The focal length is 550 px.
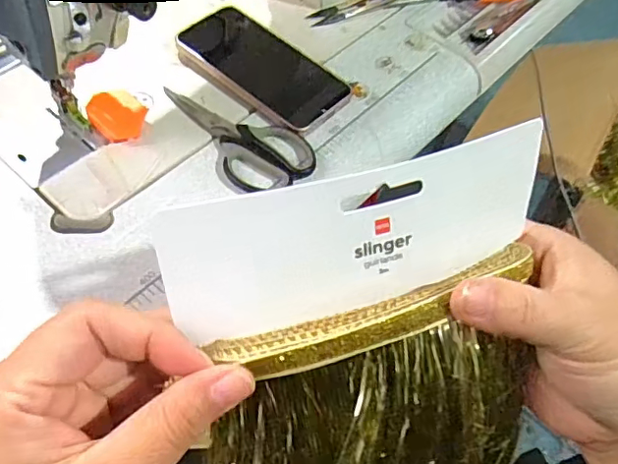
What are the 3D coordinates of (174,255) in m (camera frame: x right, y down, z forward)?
(-0.047, 0.008, 0.188)

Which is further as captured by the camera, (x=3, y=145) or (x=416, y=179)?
(x=3, y=145)

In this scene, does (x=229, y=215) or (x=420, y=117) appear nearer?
(x=229, y=215)

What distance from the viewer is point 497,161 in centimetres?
22.5

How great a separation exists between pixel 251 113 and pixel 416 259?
288 mm

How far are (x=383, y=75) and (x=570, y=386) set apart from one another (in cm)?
35.4

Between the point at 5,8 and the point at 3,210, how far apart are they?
135 millimetres

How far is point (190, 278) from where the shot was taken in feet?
0.63

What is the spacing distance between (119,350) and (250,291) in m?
0.05

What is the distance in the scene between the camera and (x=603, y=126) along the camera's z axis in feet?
3.18

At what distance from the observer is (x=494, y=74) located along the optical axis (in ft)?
1.85

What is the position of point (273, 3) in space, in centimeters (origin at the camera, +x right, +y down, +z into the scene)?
(-3.6, -22.8, 55.7)

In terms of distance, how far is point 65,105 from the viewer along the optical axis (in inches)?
16.84

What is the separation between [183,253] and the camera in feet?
0.62

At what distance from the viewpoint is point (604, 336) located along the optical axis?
214mm

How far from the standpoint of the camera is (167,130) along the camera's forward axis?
1.455ft

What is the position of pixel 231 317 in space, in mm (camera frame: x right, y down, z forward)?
(-29, 31, 199)

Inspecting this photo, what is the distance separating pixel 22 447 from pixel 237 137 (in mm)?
315

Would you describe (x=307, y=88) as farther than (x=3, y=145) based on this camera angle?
Yes

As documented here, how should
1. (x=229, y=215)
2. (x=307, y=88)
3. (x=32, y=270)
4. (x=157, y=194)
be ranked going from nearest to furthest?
(x=229, y=215) → (x=32, y=270) → (x=157, y=194) → (x=307, y=88)

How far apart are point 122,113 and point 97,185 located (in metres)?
0.07

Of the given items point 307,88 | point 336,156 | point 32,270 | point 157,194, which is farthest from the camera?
point 307,88

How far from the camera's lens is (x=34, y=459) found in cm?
15.9
